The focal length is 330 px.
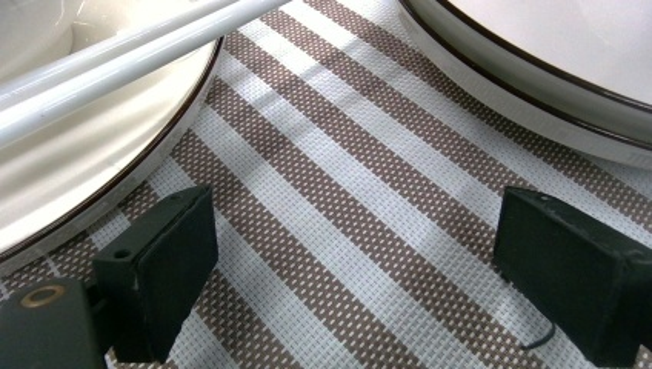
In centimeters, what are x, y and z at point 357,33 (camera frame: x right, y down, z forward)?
(1.4, -6.5, 14.3)

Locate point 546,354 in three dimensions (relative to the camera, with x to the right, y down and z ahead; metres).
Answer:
(0.058, 0.044, 0.086)

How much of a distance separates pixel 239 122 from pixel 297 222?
45mm

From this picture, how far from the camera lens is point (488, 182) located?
0.11 m

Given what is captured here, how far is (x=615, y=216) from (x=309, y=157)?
0.10 metres

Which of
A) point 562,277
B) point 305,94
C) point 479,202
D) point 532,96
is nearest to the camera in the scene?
point 562,277

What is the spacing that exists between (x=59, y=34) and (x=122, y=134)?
3.3cm

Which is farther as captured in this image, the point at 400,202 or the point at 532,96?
the point at 400,202

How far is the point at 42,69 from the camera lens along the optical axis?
0.08 m

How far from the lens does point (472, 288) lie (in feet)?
0.31

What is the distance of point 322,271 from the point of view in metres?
0.10

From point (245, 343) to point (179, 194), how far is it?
1.69 inches

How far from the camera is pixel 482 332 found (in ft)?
0.29

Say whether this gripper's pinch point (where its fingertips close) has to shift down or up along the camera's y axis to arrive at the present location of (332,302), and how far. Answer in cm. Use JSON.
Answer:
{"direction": "down", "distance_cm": 2.5}

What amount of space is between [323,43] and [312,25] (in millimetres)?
13

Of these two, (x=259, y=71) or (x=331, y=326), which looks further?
(x=259, y=71)

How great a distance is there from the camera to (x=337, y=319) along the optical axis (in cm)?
9.1

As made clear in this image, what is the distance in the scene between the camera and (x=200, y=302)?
0.09 metres

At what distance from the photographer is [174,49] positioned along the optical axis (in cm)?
7.9

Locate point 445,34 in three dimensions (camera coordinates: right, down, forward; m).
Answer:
(0.033, -0.042, 0.093)

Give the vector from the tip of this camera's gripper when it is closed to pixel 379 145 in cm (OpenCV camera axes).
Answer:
(0.9, -2.1, 0.3)

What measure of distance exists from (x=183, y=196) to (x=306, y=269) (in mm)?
40

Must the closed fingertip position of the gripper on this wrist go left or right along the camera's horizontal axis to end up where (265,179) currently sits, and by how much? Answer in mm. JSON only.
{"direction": "left", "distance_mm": 30}

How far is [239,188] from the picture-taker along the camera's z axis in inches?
4.29

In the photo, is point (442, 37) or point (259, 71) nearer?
point (442, 37)

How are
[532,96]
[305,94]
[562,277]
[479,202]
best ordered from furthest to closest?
1. [305,94]
2. [479,202]
3. [532,96]
4. [562,277]

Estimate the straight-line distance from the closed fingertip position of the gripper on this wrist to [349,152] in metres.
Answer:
0.02
